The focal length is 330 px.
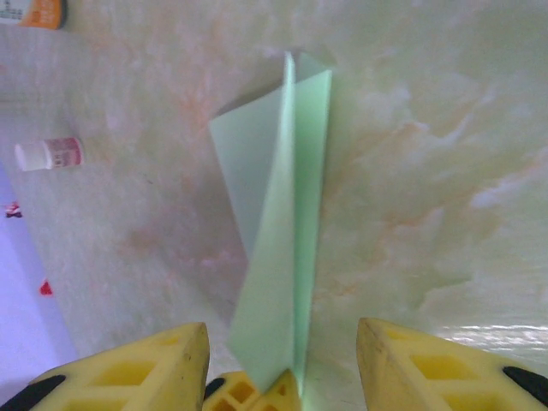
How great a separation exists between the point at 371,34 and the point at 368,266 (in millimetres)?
95

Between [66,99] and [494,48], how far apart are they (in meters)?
0.37

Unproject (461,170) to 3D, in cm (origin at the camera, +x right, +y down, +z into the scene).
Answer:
(6.4, -1.2, 11.4)

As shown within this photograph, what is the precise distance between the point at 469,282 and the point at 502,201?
0.03 meters

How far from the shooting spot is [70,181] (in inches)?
15.27

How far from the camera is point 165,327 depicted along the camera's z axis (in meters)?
0.31

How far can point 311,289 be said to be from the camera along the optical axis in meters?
0.18

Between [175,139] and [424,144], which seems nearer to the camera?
[424,144]

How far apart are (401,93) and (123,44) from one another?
20.7 cm

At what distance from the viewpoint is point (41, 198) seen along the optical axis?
1.628 ft

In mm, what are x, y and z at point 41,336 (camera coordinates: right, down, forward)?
(-459, 256, 644)

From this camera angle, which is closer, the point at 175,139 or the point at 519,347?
the point at 519,347

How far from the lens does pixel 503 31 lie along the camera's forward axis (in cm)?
9.8

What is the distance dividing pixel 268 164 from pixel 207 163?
0.05 meters

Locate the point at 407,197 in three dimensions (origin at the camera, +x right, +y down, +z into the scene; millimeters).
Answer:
(51, -3, 129)

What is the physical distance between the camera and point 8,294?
633 mm

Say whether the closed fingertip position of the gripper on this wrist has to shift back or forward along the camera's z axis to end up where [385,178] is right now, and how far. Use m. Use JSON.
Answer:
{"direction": "forward", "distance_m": 0.041}

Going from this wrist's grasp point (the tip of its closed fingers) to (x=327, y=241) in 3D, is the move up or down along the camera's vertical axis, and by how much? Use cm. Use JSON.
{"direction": "up", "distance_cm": 2.0}

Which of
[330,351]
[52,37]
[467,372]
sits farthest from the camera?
[52,37]

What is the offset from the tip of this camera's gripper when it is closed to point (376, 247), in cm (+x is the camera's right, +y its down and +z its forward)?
(4.1, -1.8, 5.1)

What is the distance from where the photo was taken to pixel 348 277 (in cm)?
15.8

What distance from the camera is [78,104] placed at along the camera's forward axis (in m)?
0.32

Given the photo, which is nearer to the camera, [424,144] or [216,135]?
[424,144]

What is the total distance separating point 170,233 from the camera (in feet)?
0.85

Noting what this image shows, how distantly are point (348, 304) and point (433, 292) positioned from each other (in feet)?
0.14

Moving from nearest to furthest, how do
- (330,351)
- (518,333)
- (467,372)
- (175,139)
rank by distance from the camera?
(467,372)
(518,333)
(330,351)
(175,139)

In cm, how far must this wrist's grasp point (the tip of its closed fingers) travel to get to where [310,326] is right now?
9.6
